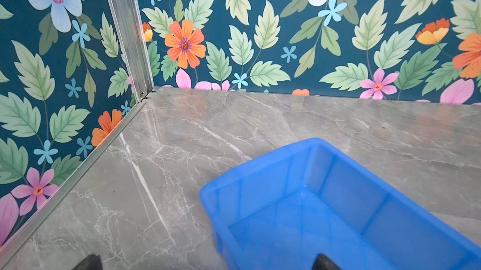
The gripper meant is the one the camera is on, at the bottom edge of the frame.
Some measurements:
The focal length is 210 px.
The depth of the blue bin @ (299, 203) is twenty-two centimetres.
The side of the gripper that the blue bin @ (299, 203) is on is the right.
